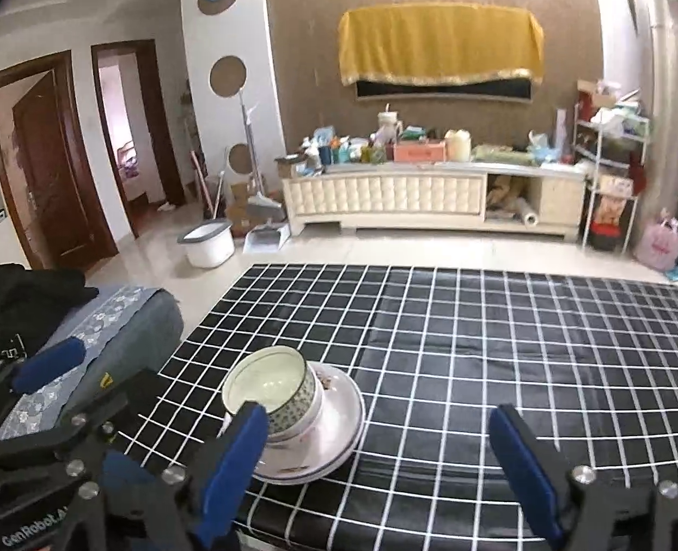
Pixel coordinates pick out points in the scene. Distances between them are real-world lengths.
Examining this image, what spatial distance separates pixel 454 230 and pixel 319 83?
124.7 centimetres

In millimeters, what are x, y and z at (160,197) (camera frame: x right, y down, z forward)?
(-2224, -1008, 3642)

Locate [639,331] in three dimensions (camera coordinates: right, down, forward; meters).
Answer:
(0.548, 0.085, 0.420)

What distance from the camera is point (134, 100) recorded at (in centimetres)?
296.4

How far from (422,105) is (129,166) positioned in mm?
3960

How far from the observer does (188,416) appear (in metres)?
0.442

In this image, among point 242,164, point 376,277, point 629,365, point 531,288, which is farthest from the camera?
point 242,164

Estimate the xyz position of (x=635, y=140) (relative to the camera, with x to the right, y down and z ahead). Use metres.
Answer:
(1.494, -0.786, 1.112)

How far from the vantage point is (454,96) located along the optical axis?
5.328ft

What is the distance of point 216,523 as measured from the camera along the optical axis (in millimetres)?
66

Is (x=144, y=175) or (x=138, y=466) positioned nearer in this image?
(x=138, y=466)

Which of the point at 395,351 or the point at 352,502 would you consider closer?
the point at 352,502

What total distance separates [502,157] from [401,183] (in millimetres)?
566

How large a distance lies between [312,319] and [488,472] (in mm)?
396

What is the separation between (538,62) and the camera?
4.360 ft

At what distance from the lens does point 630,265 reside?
1301 millimetres

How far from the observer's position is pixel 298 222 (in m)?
2.003

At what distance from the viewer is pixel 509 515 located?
0.247 meters

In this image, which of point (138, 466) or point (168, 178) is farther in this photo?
point (168, 178)

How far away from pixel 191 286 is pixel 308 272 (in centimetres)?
122.6

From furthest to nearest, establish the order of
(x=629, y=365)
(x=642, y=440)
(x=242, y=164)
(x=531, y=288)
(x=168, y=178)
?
(x=168, y=178), (x=242, y=164), (x=531, y=288), (x=629, y=365), (x=642, y=440)

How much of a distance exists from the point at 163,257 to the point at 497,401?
2.364 m

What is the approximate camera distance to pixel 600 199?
1338 millimetres
